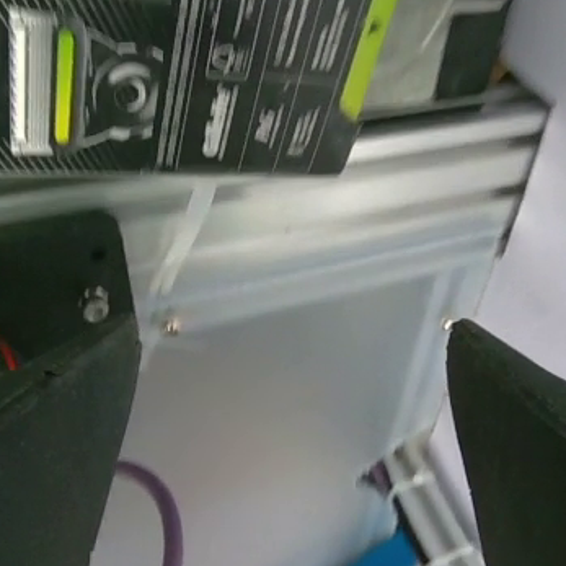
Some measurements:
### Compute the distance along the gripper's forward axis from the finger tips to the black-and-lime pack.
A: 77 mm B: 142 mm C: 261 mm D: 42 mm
D: 42 mm

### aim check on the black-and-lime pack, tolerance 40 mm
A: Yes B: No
B: No

